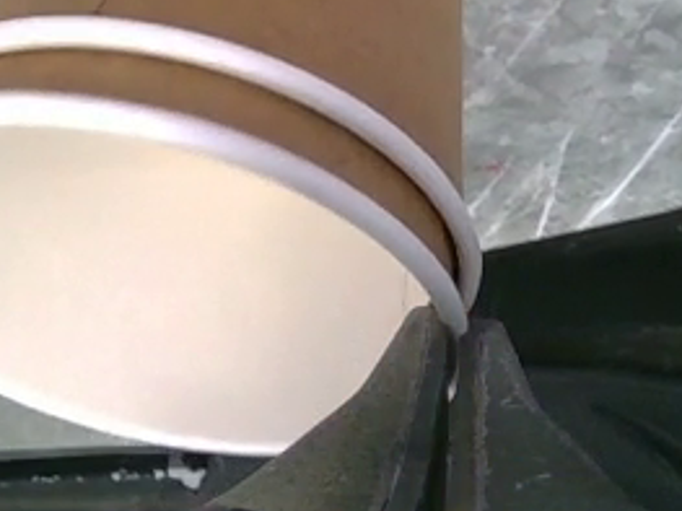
Quick one: depth of pixel (304, 343)? A rough figure will do.
0.18 metres

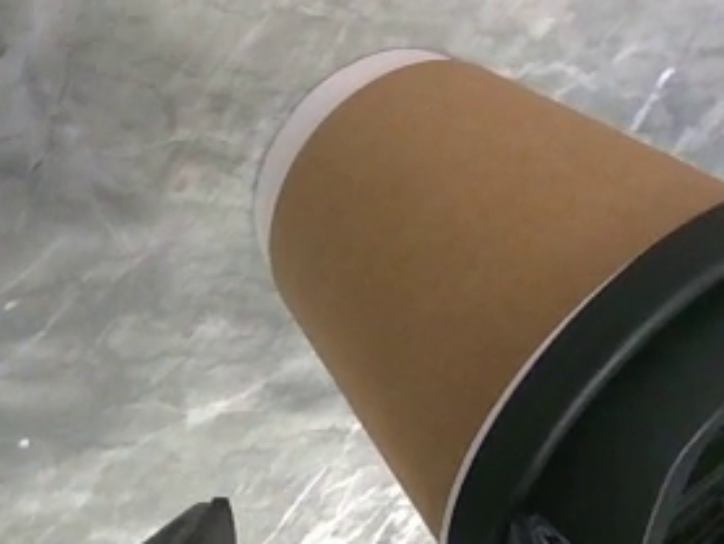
Quick one: depth of pixel (220, 368)? A rough figure will do.
0.24 metres

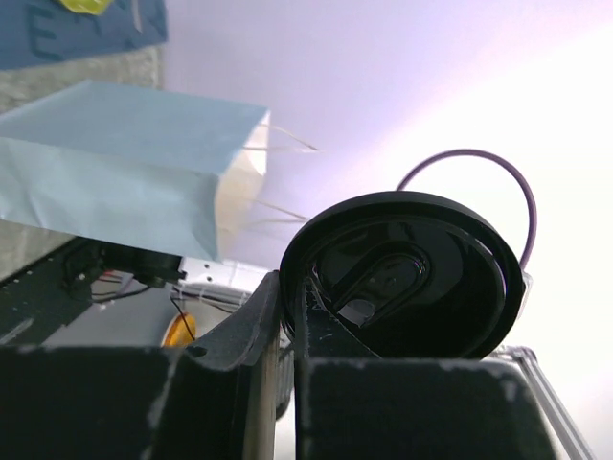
Quick one: depth of pixel (422, 188)? A rough figure will do.
0.84 metres

